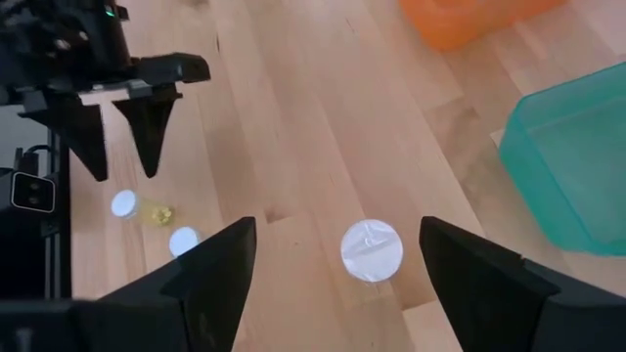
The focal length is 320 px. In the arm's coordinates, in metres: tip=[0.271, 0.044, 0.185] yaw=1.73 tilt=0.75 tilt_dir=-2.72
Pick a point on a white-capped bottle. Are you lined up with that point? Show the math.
White-capped bottle: pixel (372, 249)
Spot straight below the gripper: (371, 263)
Gap right in the image ≈ 0.002 m
Gap up in the image ≈ 0.010 m
Image right, in the arm's axes = (cos(yaw), sin(yaw)) = (cos(1.73), sin(1.73)) = (-0.159, 0.987)
Image up, in the arm's axes = (-sin(yaw), cos(yaw)) = (-0.987, -0.159)
Move = gap right * image right + gap up * image up = 0.002 * (-0.159, 0.987) + 0.010 * (-0.987, -0.159) = (-0.010, 0.000) m
Goal = tip + move = (0.271, 0.044) + (-0.010, 0.000) = (0.261, 0.044) m
Distance to move = sqrt((-0.010)^2 + 0.000^2) = 0.010 m
Lined up (within 0.02 m)? 0.010 < 0.02, so yes
